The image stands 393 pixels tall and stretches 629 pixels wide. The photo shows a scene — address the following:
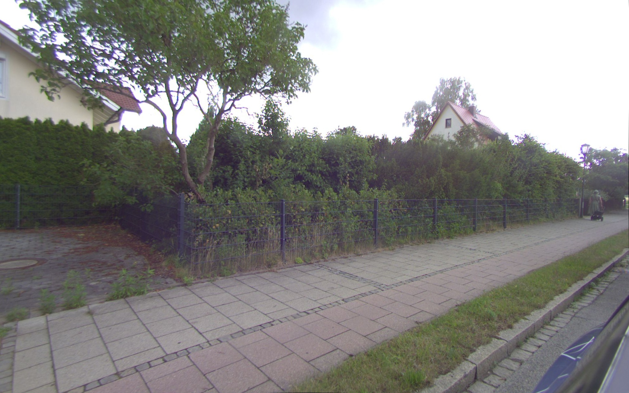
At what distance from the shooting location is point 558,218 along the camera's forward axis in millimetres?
15645

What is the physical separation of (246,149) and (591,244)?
8784 mm

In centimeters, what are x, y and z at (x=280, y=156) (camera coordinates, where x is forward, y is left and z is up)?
(700, 64, 76)

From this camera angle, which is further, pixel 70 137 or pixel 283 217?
pixel 70 137

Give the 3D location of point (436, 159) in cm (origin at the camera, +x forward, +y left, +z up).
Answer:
(955, -370, 93)

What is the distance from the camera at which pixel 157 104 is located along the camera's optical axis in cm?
484

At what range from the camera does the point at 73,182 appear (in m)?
8.72

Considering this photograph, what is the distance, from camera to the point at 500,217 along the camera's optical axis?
12878 millimetres

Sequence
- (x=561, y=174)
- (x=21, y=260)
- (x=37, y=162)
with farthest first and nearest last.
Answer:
(x=561, y=174)
(x=37, y=162)
(x=21, y=260)

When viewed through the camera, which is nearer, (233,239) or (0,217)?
(233,239)

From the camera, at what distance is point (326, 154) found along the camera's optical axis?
27.5 feet

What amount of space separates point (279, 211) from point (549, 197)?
15.1m

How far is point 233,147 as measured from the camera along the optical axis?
739cm

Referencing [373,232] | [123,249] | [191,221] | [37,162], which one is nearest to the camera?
[191,221]

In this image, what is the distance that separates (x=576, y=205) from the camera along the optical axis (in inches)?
729

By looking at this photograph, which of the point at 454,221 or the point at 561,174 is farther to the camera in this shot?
the point at 561,174

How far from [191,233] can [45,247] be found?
11.9 feet

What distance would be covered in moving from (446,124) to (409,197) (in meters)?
25.0

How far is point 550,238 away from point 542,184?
19.9 ft

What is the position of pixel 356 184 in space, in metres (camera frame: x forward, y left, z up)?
(9.37, -1.34, 0.23)

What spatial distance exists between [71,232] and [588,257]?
1159cm

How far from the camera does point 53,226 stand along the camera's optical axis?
850 centimetres

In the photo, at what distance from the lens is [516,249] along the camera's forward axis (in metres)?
7.69
